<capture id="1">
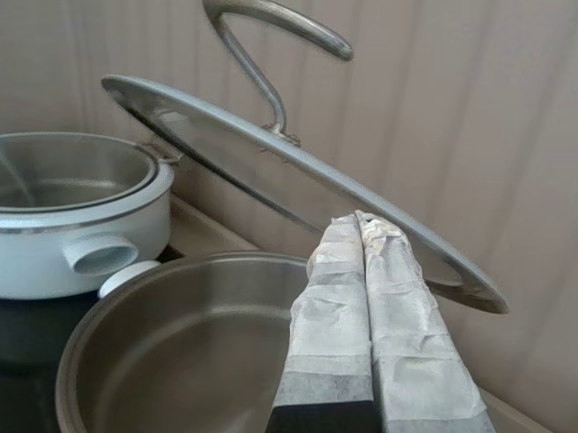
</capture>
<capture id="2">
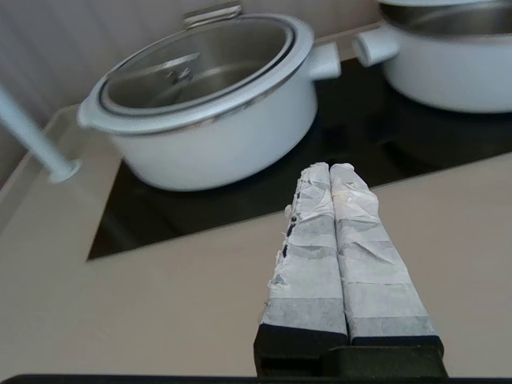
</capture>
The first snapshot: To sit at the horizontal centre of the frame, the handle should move right.
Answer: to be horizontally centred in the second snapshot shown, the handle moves left.
